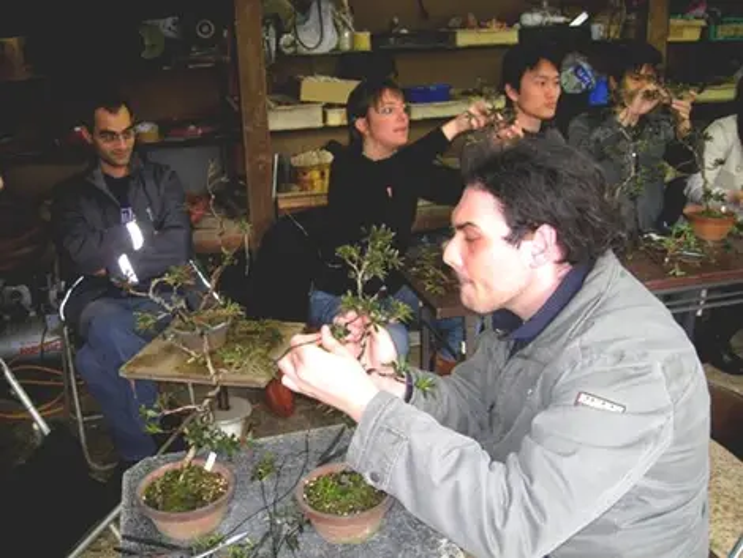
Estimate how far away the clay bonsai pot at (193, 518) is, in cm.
154.7
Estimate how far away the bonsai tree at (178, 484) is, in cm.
164.7
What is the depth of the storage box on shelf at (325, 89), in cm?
471.1
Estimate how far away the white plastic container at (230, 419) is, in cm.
311.5
